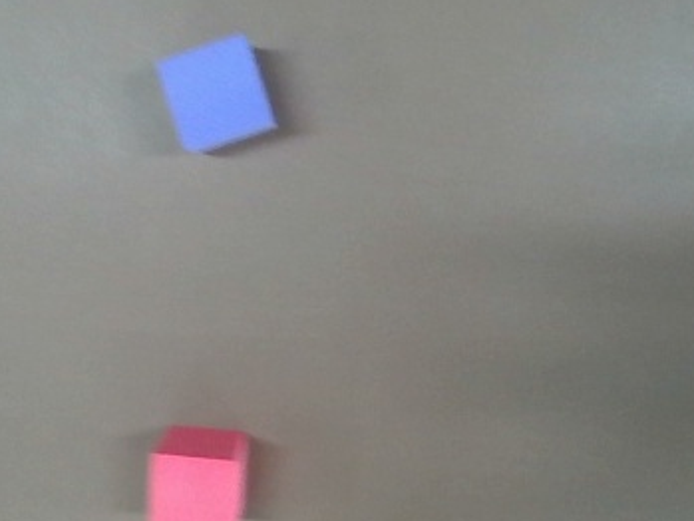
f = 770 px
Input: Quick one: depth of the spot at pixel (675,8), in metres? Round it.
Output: It's roughly 0.56 metres from the lens.
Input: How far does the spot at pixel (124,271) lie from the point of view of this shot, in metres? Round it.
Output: 0.57 metres from the camera.
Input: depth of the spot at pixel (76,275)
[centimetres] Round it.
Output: About 57 centimetres.
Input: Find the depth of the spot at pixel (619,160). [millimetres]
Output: Its depth is about 576 millimetres.
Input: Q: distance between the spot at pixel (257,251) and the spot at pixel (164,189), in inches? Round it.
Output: About 3 inches.
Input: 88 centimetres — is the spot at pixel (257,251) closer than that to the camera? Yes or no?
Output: yes
